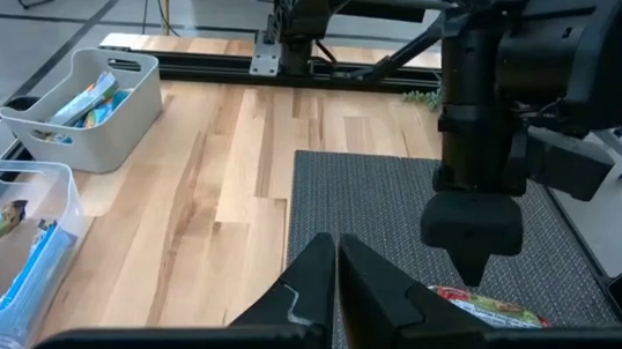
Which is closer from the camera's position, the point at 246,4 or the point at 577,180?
the point at 577,180

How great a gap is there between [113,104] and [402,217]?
0.452 metres

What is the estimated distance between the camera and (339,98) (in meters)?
0.678

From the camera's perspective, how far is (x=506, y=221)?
24.4 cm

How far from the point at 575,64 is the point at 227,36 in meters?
2.828

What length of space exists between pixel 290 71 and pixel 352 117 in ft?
0.479

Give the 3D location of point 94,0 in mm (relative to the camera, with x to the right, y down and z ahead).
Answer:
(-1757, -1410, 2995)

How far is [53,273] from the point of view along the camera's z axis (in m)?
0.369

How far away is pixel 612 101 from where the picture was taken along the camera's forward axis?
200 millimetres

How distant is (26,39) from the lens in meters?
2.477

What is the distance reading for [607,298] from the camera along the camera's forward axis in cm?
41.6

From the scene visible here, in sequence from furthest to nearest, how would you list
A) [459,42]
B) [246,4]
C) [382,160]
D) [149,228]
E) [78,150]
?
1. [246,4]
2. [382,160]
3. [78,150]
4. [149,228]
5. [459,42]

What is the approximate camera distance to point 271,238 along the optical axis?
1.456 ft

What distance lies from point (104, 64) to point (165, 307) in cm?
42.6

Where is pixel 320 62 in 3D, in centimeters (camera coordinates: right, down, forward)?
(1.8, -21.0, 71.3)

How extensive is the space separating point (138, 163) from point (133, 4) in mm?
3084

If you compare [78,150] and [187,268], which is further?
[78,150]

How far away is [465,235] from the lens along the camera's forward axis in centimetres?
24.7

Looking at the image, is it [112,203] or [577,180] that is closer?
[577,180]

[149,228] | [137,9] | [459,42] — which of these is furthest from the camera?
[137,9]

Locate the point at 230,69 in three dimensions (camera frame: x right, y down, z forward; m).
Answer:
(-0.149, -0.194, 0.694)

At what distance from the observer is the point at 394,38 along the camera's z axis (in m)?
2.725

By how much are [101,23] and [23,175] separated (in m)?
2.818
